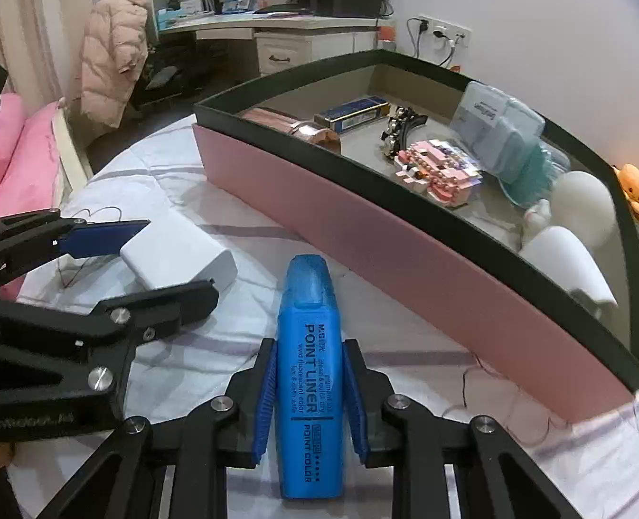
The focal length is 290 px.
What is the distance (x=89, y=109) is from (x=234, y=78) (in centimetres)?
138.0

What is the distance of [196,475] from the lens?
4.6cm

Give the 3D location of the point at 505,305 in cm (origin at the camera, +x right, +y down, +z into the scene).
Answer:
(6.9, 1.6, 9.2)

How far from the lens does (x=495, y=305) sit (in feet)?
0.313

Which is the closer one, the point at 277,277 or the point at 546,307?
the point at 546,307

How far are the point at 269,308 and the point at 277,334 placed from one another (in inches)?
0.86

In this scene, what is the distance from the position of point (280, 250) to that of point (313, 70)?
0.165 metres

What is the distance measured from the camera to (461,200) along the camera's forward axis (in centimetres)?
16.7

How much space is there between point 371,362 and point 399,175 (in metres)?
0.111

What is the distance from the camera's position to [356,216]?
120 millimetres

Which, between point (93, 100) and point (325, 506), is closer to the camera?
point (325, 506)

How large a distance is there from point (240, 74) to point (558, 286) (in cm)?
255.7

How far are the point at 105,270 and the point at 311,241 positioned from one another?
0.402 ft

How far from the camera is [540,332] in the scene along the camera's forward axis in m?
0.085

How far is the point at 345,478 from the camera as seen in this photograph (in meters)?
0.088

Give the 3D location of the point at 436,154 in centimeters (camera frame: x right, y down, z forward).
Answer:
(7.5, -6.8, 16.8)

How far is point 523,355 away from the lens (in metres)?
0.096

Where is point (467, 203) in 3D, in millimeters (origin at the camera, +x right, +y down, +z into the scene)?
(101, -39, 179)

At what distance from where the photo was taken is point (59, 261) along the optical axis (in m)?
0.140

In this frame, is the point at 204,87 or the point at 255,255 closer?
the point at 255,255

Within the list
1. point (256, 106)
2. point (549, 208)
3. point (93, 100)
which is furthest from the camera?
point (93, 100)

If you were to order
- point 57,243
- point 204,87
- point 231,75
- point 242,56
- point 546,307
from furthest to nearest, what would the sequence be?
point 231,75 → point 242,56 → point 204,87 → point 57,243 → point 546,307

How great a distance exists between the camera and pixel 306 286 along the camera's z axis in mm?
120
